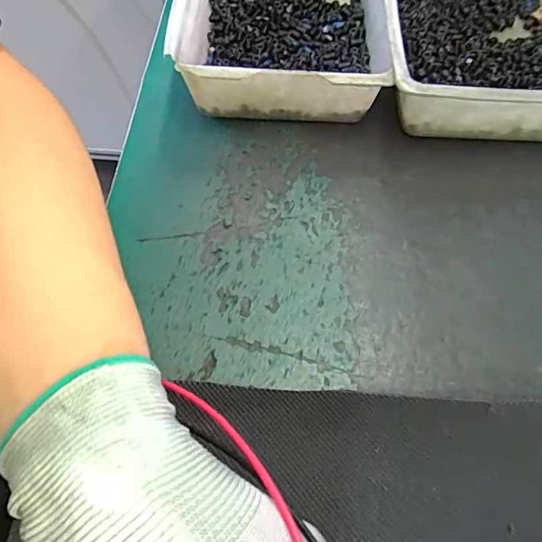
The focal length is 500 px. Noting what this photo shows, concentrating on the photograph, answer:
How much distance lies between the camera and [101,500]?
0.155 meters

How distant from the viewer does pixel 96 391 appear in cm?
17.5

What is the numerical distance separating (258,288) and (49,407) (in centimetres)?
12.9

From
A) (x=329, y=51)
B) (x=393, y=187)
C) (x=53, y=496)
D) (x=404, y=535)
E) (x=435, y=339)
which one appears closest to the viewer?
(x=53, y=496)

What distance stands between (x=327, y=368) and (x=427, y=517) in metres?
0.075

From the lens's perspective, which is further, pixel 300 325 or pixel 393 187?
pixel 393 187

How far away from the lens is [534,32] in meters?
0.337

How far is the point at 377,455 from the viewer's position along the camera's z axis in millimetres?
238

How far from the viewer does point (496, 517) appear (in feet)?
0.754

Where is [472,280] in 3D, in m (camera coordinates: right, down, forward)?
(0.109, 0.004, 0.277)

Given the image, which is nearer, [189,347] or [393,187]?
[189,347]

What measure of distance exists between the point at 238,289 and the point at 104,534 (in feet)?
0.477

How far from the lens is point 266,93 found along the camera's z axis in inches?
11.78

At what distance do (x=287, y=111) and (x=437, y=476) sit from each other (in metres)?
0.217

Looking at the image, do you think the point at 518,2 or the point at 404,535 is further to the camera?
the point at 518,2

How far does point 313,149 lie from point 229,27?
119 millimetres

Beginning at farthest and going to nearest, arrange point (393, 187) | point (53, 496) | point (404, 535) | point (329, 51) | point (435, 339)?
point (329, 51), point (393, 187), point (435, 339), point (404, 535), point (53, 496)

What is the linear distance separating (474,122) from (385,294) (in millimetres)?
117

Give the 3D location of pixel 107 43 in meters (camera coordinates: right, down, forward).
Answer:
(-0.273, -0.378, 0.799)

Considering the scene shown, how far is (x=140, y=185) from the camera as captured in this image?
0.305 m

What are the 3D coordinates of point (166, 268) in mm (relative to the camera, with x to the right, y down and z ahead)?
(-59, -2, 286)

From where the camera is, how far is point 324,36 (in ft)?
1.136

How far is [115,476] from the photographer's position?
6.27 inches
